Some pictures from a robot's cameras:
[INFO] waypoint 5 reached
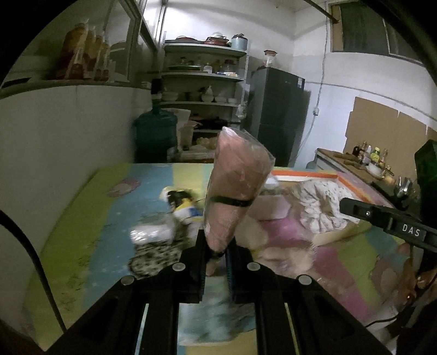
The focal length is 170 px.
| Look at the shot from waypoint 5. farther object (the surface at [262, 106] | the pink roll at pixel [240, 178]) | surface at [262, 106] |
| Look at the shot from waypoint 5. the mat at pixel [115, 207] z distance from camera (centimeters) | 28.2 |
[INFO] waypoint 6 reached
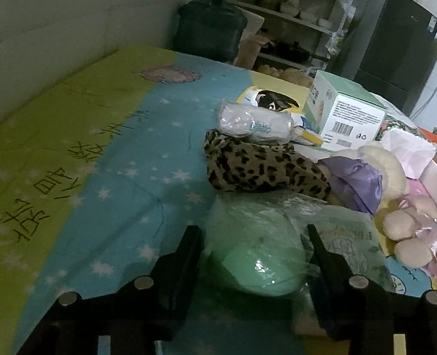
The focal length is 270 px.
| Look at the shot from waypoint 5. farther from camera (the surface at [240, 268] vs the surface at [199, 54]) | surface at [199, 54] |
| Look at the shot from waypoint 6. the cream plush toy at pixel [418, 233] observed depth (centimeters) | 14.4 |
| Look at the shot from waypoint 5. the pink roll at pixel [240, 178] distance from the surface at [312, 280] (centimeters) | 6.1 |
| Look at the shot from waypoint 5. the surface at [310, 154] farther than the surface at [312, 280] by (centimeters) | 188.6 |
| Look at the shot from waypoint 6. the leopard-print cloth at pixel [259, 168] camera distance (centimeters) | 14.0 |
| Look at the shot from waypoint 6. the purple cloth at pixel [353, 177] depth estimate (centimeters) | 17.2 |
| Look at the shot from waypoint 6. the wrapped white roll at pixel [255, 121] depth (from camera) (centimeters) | 17.2 |
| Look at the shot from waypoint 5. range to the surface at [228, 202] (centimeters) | 7.7 |
